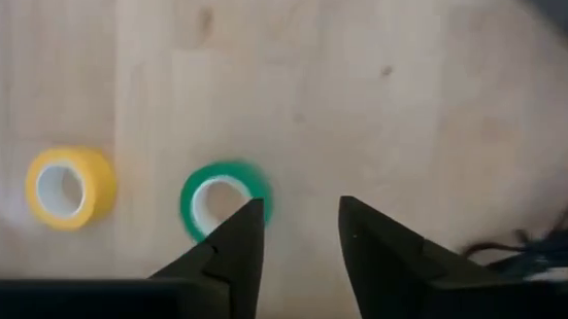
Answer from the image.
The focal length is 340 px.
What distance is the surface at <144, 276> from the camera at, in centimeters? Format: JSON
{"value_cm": 26.0}
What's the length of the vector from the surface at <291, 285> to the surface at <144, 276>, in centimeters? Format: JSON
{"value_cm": 11.7}
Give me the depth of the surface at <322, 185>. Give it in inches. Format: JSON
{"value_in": 9.3}
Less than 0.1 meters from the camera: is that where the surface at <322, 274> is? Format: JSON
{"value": false}
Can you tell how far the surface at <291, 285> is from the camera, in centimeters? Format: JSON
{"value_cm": 24.5}
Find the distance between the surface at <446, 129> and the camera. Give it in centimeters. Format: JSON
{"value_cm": 22.3}
